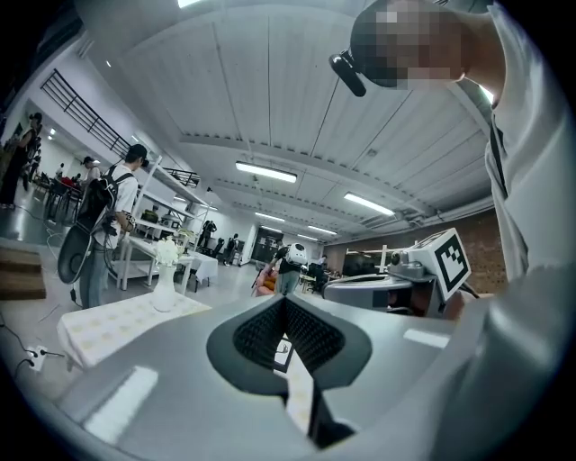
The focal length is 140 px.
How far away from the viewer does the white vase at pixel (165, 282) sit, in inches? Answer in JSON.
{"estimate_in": 17.4}
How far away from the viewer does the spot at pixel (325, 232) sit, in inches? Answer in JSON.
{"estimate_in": 201.9}
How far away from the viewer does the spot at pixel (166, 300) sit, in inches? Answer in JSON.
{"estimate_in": 16.8}
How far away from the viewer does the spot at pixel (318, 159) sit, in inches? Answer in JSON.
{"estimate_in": 87.5}
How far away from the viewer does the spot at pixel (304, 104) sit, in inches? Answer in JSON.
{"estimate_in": 52.5}
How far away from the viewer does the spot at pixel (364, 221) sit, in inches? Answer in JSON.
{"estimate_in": 161.5}
